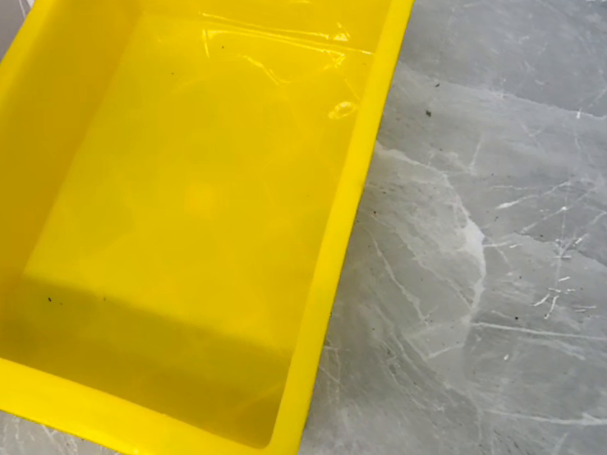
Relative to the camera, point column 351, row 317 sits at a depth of 28.0 cm.
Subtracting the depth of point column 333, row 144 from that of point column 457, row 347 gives -4.3 cm.
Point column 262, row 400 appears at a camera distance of 26.0 cm.
